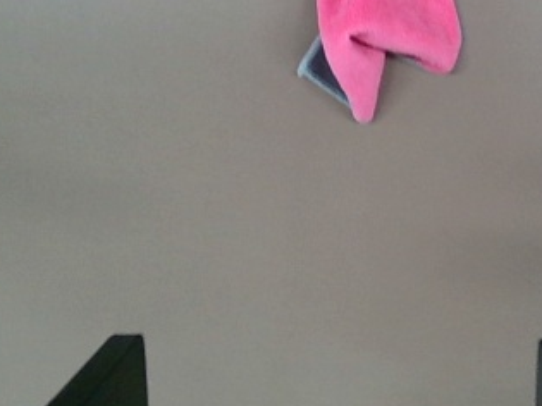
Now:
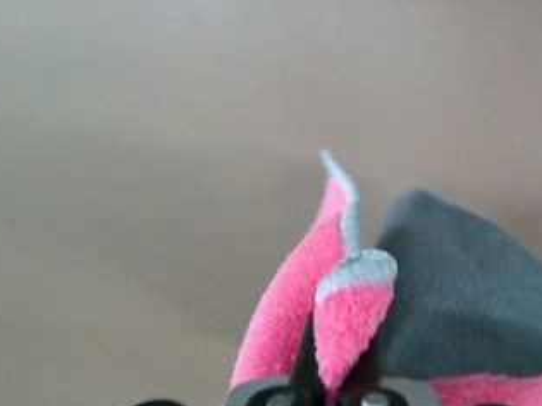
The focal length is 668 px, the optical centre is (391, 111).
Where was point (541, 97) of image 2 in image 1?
out of view
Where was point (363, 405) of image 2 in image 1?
on the gripper
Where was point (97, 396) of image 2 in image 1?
out of view
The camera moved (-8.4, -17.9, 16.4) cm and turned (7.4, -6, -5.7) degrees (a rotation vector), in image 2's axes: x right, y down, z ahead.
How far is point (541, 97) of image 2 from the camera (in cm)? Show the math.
Same point in image 1: out of view, so can't triangulate
Depth: about 40.3 cm
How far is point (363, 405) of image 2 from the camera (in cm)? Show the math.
Same point in image 1: it moves with the camera, so can't triangulate
Depth: about 11.6 cm
